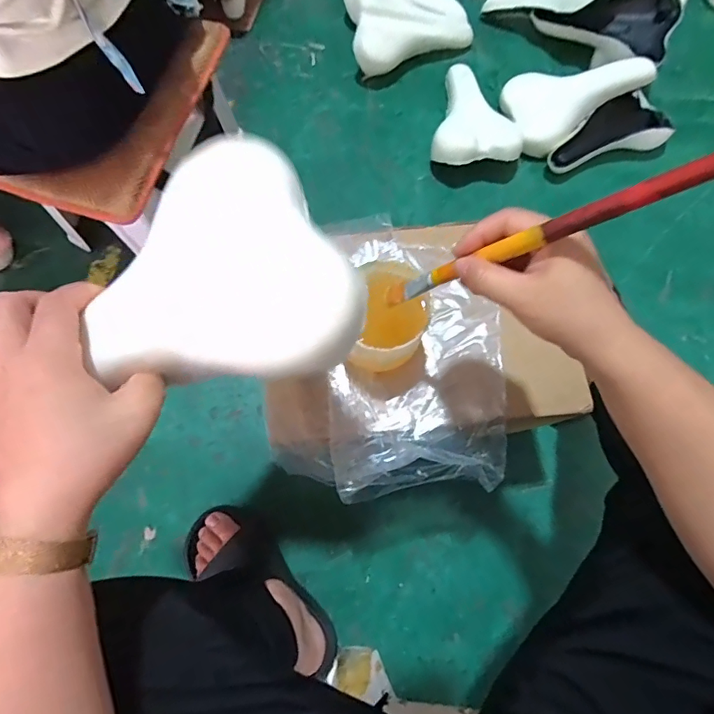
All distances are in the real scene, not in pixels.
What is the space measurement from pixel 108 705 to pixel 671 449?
0.350 m

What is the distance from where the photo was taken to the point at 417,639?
67.3 centimetres

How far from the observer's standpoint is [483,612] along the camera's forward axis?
26.86 inches

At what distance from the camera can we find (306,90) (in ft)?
2.944

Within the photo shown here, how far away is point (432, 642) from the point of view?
67.2cm

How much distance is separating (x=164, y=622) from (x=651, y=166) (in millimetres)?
1075

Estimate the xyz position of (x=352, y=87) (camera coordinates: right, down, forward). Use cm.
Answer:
(-0.8, -53.5, 90.5)

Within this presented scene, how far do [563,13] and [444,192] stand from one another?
0.411 m

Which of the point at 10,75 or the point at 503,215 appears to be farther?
the point at 10,75

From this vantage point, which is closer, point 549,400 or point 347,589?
point 549,400

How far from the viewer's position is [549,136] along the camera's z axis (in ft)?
2.745

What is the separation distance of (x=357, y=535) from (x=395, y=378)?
0.300 meters

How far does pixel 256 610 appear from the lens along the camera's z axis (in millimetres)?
501

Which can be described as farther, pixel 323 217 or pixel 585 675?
pixel 323 217

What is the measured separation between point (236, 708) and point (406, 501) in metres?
0.411

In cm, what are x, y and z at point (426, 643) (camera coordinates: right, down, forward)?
(9.9, 40.6, 67.1)

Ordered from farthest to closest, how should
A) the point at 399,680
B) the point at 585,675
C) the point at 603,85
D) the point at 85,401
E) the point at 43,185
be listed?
1. the point at 603,85
2. the point at 399,680
3. the point at 43,185
4. the point at 585,675
5. the point at 85,401

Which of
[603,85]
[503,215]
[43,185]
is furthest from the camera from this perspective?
[603,85]

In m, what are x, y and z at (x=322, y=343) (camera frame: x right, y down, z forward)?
(-0.021, -0.009, 0.283)

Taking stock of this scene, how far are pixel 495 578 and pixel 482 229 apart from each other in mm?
563

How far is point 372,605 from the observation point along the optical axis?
680mm

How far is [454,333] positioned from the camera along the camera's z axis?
1.725 feet

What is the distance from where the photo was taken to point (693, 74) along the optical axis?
0.917m
